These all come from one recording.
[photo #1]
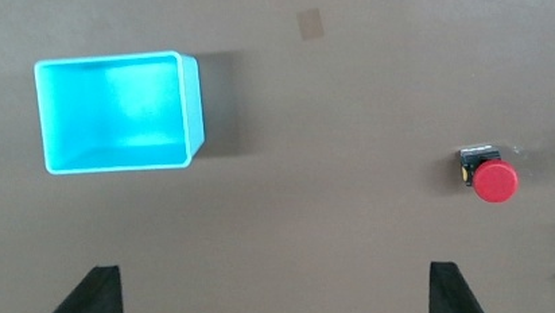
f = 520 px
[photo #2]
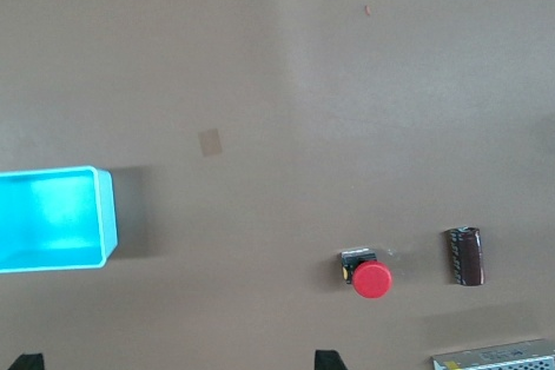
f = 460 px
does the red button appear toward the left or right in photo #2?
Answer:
right
